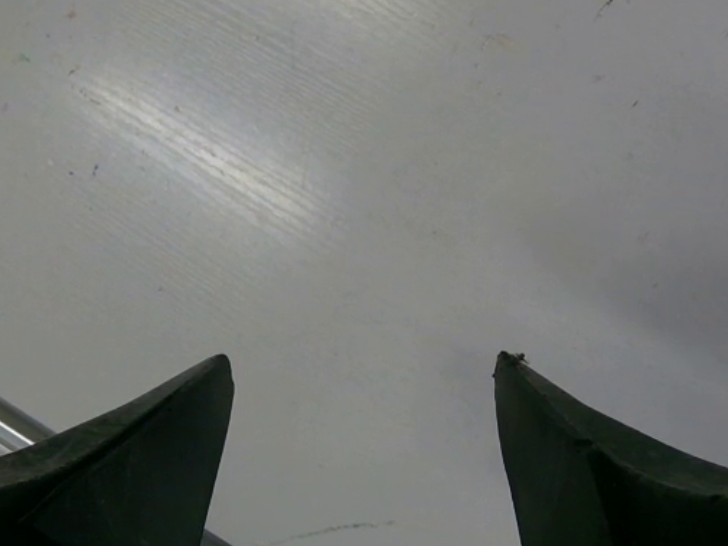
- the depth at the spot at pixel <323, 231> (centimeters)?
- It's about 29.6 cm away.
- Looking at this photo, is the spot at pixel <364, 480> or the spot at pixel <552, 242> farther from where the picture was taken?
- The spot at pixel <364, 480> is farther.
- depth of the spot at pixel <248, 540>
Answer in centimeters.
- It's about 36.2 cm away.
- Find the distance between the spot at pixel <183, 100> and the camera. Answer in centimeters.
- Depth: 29.8 cm.
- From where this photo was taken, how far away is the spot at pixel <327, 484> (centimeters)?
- About 33.6 cm.
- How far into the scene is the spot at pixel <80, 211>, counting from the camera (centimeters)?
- That's 33.0 cm.
